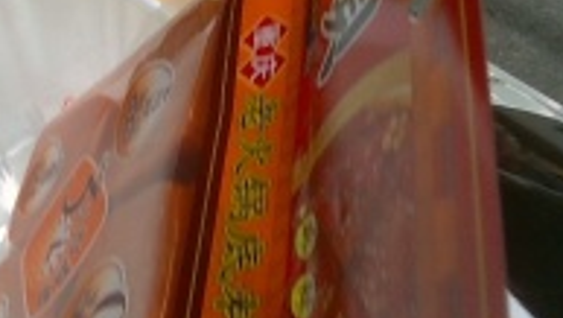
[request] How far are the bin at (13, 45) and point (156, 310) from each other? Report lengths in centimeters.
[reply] approx. 16.5 centimeters
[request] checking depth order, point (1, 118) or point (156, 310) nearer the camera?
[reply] point (156, 310)
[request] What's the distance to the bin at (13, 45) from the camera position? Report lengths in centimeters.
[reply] approx. 25.7 centimeters
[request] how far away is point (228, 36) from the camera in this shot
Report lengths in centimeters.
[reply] approx. 17.3 centimeters
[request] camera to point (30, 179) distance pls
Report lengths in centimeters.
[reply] approx. 25.9 centimeters
